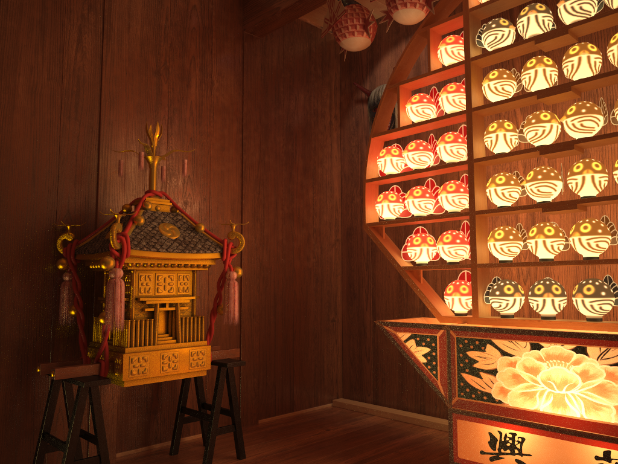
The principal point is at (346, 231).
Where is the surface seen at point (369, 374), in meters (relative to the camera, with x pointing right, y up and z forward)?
(0.14, -0.91, 3.40)

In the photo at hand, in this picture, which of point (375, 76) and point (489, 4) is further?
point (375, 76)

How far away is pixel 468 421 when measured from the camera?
2044mm

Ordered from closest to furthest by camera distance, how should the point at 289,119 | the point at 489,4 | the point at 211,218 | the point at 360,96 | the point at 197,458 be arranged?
1. the point at 489,4
2. the point at 197,458
3. the point at 211,218
4. the point at 289,119
5. the point at 360,96

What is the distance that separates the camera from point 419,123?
8.07ft

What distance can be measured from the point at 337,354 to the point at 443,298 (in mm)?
898

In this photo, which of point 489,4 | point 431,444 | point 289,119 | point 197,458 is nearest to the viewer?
point 489,4

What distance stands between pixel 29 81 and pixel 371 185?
5.27ft

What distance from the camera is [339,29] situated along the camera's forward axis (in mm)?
2448

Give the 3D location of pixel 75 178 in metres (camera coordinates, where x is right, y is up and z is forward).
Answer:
(-1.24, 0.24, 2.43)

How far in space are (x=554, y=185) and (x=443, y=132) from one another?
3.89 ft

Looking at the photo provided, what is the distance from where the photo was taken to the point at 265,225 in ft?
10.5

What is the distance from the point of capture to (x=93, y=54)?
99.6 inches

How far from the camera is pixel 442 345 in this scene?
2.14 metres

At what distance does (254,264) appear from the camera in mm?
3099

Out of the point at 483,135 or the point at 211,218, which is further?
the point at 211,218

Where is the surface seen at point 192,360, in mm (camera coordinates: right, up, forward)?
(-644, -538, 2237)

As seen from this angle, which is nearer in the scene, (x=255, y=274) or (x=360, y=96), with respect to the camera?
(x=255, y=274)

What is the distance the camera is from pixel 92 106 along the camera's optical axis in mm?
2510

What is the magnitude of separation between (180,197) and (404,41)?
5.57ft

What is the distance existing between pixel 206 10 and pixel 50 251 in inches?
61.8

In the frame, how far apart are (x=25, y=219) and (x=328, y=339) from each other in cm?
190

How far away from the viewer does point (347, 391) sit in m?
3.52
